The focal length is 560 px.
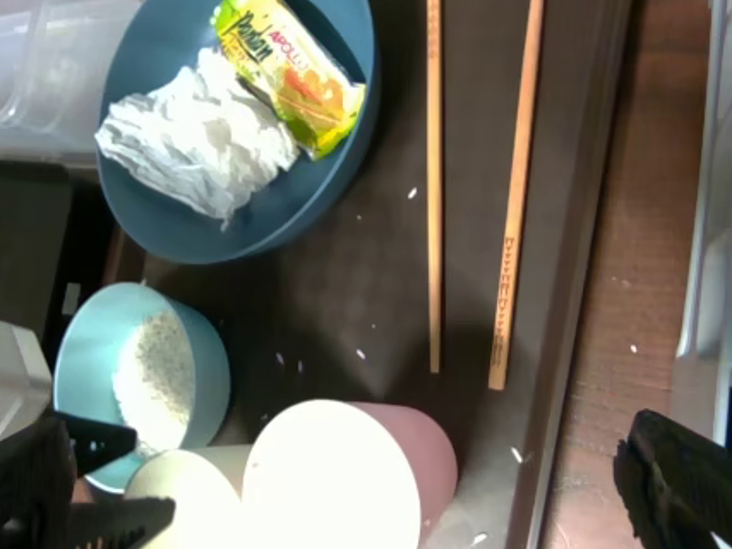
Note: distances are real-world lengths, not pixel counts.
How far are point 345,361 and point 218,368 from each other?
79mm

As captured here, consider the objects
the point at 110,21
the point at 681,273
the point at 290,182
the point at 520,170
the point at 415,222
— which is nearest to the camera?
the point at 681,273

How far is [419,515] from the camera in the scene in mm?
197

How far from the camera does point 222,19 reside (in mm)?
342

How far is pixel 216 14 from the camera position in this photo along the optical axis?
1.129 feet

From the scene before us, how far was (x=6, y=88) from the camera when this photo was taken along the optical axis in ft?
1.61

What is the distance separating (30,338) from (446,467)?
18.3 centimetres

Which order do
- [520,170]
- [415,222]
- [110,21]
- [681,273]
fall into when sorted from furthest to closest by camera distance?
[110,21], [415,222], [520,170], [681,273]

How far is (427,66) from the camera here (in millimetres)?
304

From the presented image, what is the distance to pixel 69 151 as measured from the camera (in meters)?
0.40

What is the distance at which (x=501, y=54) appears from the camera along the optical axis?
28.9cm

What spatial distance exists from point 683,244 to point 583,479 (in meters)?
0.11

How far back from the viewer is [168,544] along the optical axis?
0.811 feet

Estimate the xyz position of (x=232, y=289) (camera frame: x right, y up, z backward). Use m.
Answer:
(-0.085, -0.009, -0.349)

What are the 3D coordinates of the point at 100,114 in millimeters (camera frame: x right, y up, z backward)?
(-175, 106, -353)

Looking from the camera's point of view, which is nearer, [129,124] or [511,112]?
[511,112]

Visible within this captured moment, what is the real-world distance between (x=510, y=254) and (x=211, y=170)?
0.619 ft

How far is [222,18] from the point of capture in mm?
342

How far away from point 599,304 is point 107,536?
0.24 metres

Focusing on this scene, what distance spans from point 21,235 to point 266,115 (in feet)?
0.90

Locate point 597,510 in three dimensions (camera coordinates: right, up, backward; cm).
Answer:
(10.0, -10.2, -24.7)

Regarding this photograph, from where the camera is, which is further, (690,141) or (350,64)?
(350,64)

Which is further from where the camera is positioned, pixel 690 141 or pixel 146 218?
pixel 146 218
